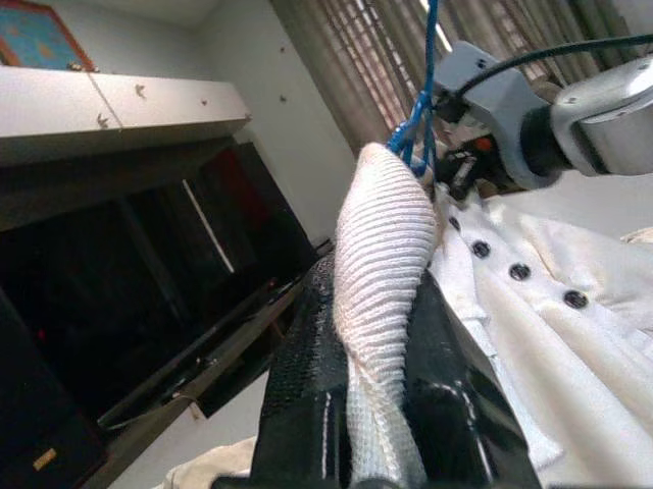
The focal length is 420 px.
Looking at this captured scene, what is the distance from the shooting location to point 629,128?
0.760ft

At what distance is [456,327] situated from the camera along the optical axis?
61mm

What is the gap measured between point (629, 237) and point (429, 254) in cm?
42.9

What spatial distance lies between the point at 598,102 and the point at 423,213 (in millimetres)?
233

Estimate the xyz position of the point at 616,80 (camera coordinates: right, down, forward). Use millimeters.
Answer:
(167, -94, 239)

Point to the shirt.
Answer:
(515, 316)

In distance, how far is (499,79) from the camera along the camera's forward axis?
0.28 m

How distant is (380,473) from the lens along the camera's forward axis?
5.5 centimetres

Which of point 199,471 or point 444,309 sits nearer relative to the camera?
point 444,309

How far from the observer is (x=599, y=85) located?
9.79 inches

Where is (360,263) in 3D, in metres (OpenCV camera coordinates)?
(0.005, 0.003, 0.067)

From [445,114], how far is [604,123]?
9.6 centimetres

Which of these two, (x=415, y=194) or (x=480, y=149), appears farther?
(x=480, y=149)

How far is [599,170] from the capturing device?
0.845ft

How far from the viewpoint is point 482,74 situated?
264mm

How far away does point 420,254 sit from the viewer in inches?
2.69

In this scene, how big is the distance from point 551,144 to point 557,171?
0.075 feet
